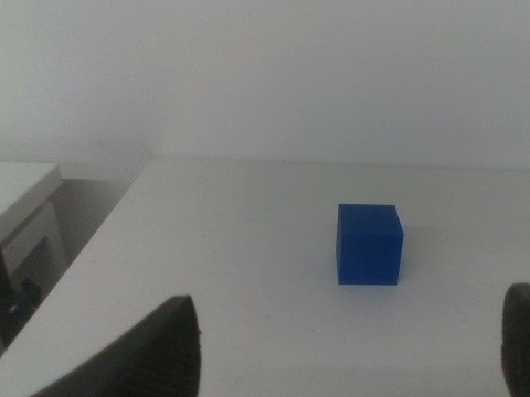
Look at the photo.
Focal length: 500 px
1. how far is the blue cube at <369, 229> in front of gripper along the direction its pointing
About 25.7 cm along the axis.
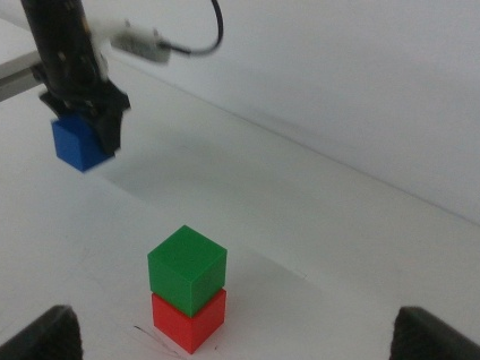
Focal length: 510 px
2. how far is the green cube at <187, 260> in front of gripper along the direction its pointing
About 29.5 cm along the axis.
